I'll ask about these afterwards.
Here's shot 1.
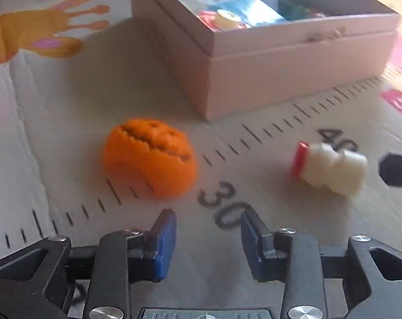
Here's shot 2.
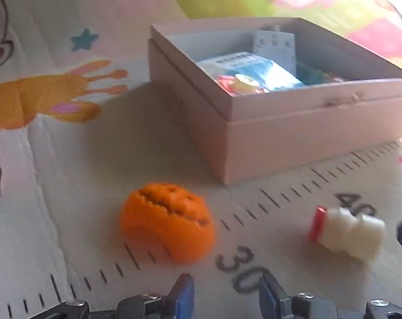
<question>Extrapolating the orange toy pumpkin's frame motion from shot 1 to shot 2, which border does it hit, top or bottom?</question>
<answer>bottom</answer>
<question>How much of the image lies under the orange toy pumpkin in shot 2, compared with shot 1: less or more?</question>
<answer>less</answer>
